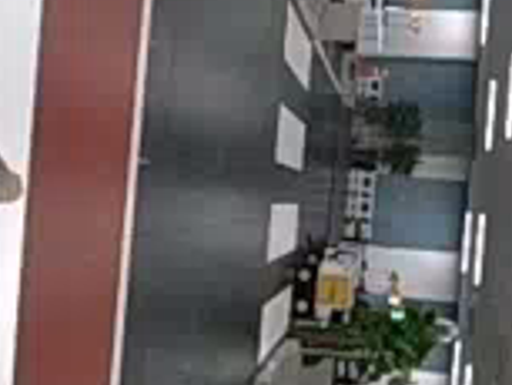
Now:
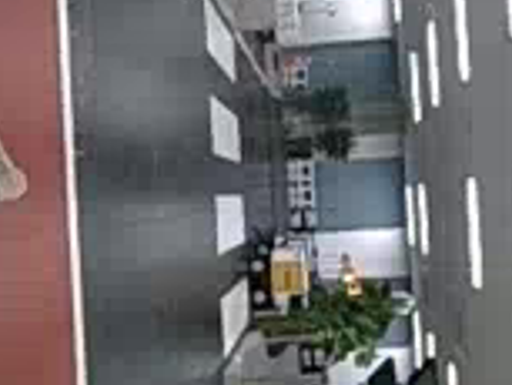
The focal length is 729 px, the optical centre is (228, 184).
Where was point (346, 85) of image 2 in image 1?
[420, 102]
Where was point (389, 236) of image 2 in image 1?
[443, 259]
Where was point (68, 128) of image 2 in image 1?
[136, 130]
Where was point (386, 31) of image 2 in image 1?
[469, 53]
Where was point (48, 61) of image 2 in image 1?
[125, 71]
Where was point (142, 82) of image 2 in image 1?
[214, 90]
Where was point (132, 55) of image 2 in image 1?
[208, 64]
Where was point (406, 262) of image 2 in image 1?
[456, 289]
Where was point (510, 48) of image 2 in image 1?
out of view
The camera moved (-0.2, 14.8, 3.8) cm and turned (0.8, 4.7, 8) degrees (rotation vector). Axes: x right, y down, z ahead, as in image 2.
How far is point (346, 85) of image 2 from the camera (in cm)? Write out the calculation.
In image 1: (420, 102)
Lens distortion: small
Corrected for the turn = (420, 102) rotated by (-0.8, -4.7, -8) degrees = (345, 92)
Shift in y = 92 - 85 = 7 px, too small to triangulate
Depth by eye ≈ 1338.5 cm
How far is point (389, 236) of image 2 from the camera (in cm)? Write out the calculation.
In image 1: (443, 259)
Lens distortion: small
Corrected for the turn = (443, 259) rotated by (-0.8, -4.7, -8) degrees = (389, 242)
Shift in y = 242 - 236 = 6 px, too small to triangulate
Depth by eye ≈ 1327.9 cm
